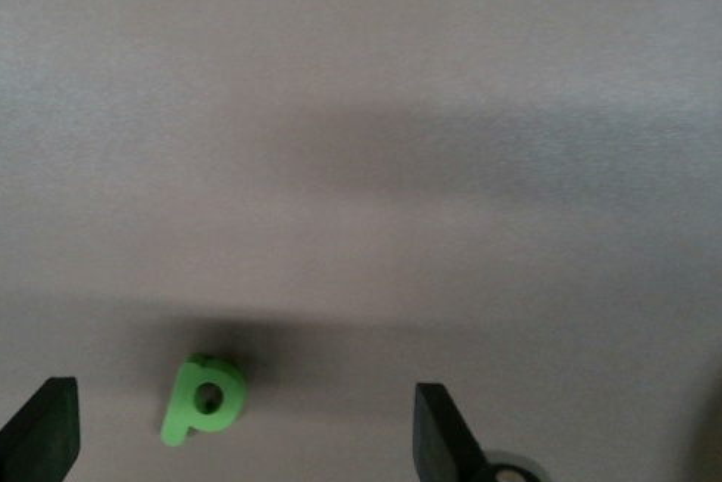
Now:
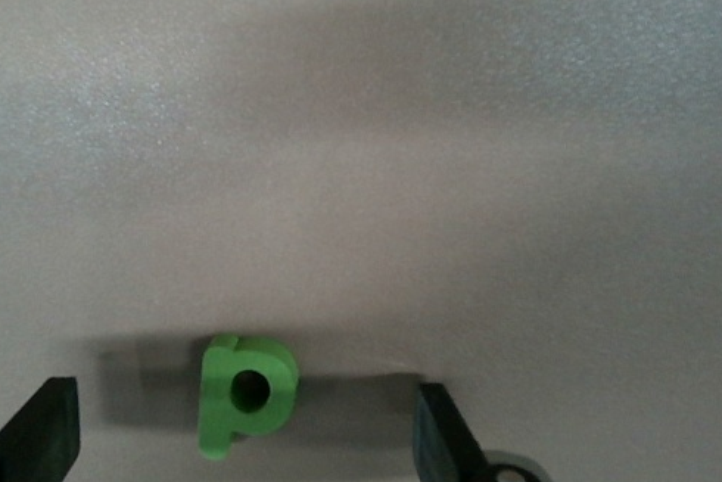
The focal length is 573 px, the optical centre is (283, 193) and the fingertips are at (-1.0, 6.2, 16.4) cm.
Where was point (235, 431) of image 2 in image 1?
[191, 426]
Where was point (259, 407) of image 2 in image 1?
[213, 410]
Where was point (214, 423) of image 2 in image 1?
[177, 418]
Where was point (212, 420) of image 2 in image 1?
[176, 416]
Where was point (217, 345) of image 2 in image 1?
[189, 361]
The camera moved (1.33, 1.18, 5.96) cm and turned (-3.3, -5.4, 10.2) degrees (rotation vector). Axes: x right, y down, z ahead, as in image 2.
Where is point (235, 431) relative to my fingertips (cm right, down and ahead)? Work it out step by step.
In image 1: (191, 426)
Lens distortion: small
With the camera's turn undone = (191, 426) rotated by (3.3, 5.4, -10.2) degrees = (285, 394)
Disparity in x = 285 - 235 = 50 px
Pixels from centre = 285 - 283 = 2 px
Depth = (focal length * move right - pixels from centre * move ahead) / disparity = (573 * 1.33 - 2 * 5.96) / 50 = (762.09 - 11.92) / 50 = 750.17 / 50 = 15.0 cm
Right of the camera = (x - centre x) * depth / focal length = (235 - 283) * 15.0 / 573 = -1.3 cm
Down from the camera = (y - centre y) * depth / focal length = (431 - 193) * 15.0 / 573 = 6.2 cm
Offset = (right, down, depth) - fingertips = (-1.3, 6.2, 15.0) - (-1.0, 6.2, 16.4) = (-0.3, 0.0, -1.4) cm
Between the fingers? yes
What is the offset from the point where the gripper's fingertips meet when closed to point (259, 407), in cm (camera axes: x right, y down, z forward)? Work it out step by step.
In image 1: (213, 410)
Lens distortion: small
With the camera's turn undone = (213, 410) rotated by (3.3, 5.4, -10.2) degrees = (304, 376)
Disparity in x = 304 - 259 = 45 px
Pixels from centre = 304 - 283 = 21 px
Depth = (focal length * move right - pixels from centre * move ahead) / disparity = (573 * 1.33 - 21 * 5.96) / 45 = (762.09 - 125.16) / 45 = 636.93 / 45 = 14.2 cm
Right of the camera = (x - centre x) * depth / focal length = (259 - 283) * 14.2 / 573 = -0.6 cm
Down from the camera = (y - centre y) * depth / focal length = (407 - 193) * 14.2 / 573 = 5.3 cm
Offset = (right, down, depth) - fingertips = (-0.6, 5.3, 14.2) - (-1.0, 6.2, 16.4) = (0.4, -0.9, -2.2) cm
Between the fingers? maybe
